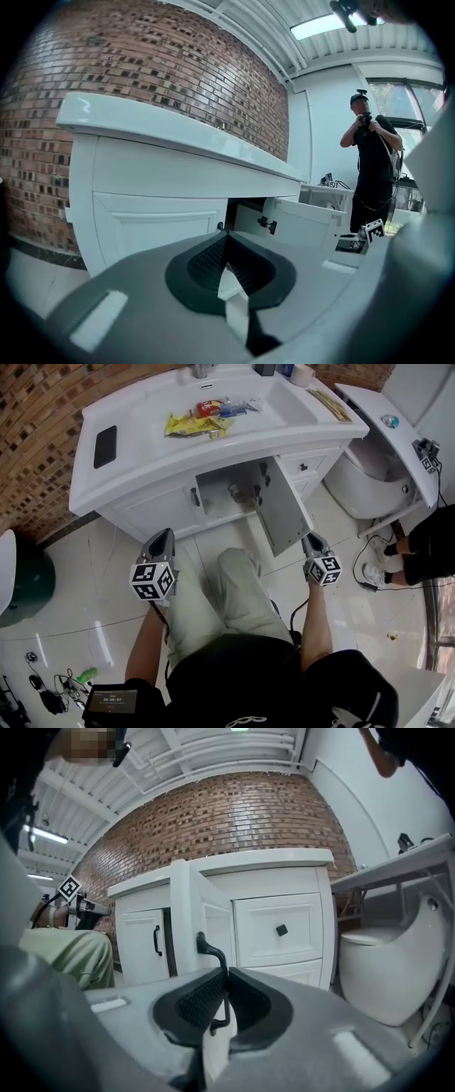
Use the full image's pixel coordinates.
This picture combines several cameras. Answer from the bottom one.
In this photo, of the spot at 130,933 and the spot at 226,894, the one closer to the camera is the spot at 226,894.
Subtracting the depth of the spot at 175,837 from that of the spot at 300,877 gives -620 mm.
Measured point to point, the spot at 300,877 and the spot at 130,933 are 750 mm apart.
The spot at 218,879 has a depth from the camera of 368 mm.
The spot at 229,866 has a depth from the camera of 330 mm.
